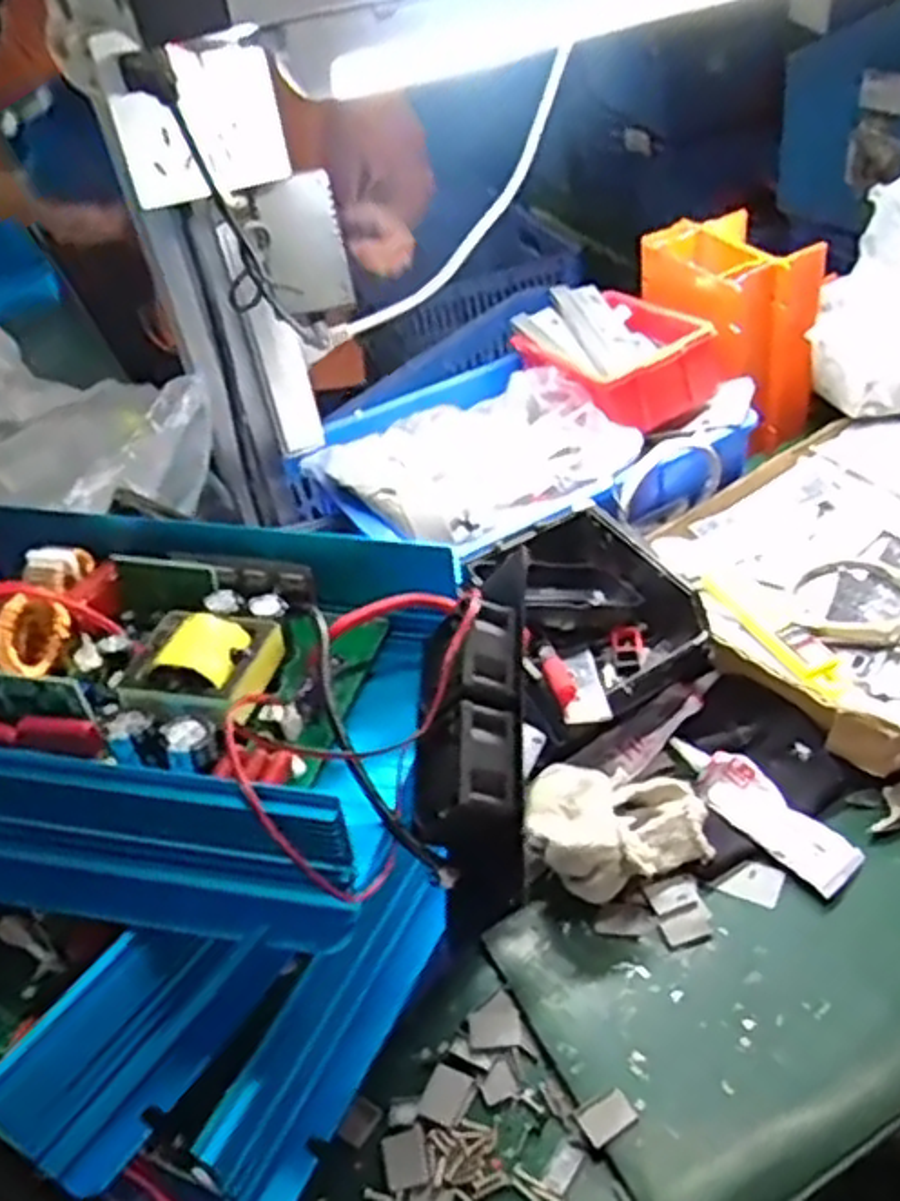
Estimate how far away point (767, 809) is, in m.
0.564
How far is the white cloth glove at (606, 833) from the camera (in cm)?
54.6
